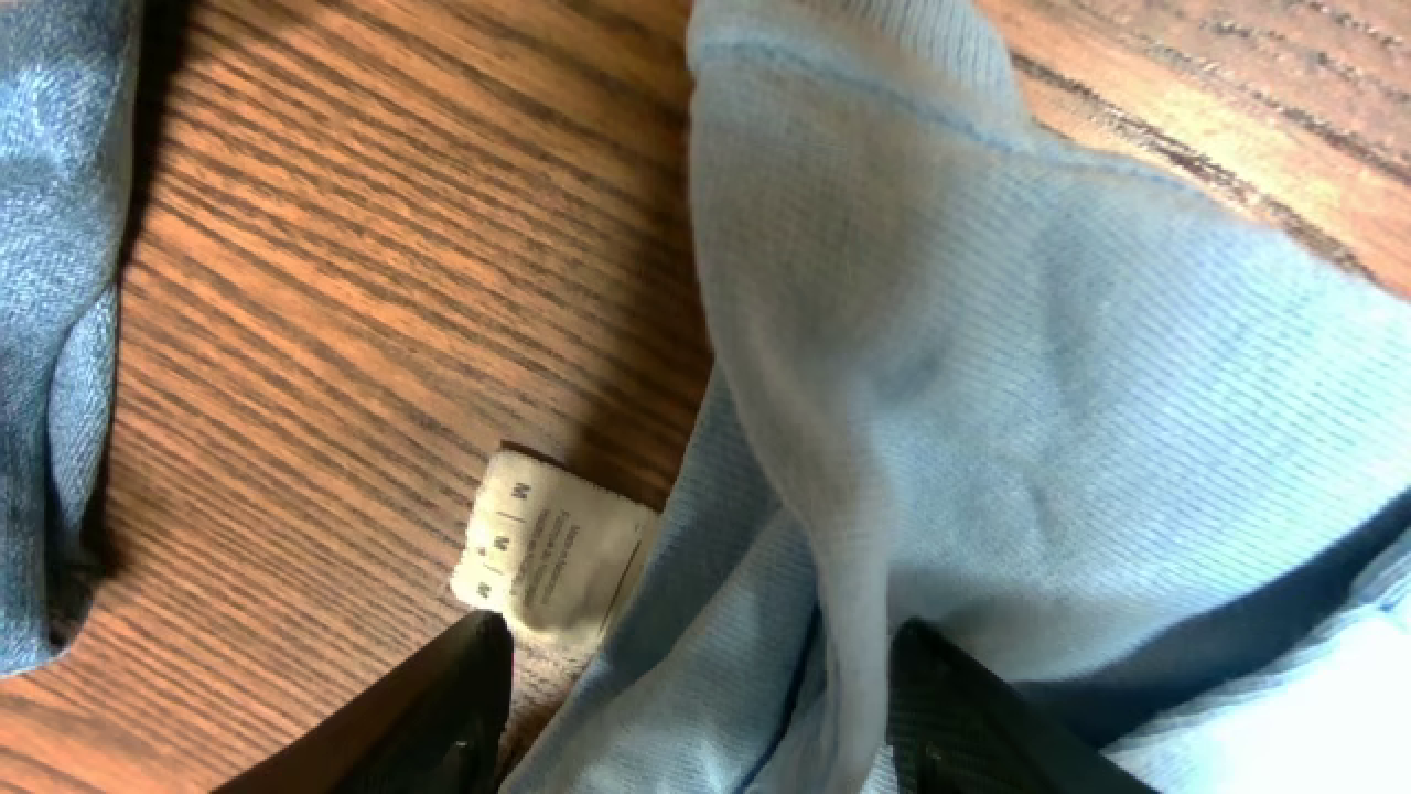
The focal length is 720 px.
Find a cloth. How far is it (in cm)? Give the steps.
Pixel: (1054, 426)
Edges: (711, 390), (1343, 543)
Span in pixels = √((1343 - 711)² + (543 - 390)²) = 650 px
True span ≈ 7.1 cm
Depth = focal length · true span / span in pixels = 720 · 7.1 / 650 = 7.9 cm
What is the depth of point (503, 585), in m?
0.104
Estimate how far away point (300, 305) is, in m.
0.098
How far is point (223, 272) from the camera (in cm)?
9.8
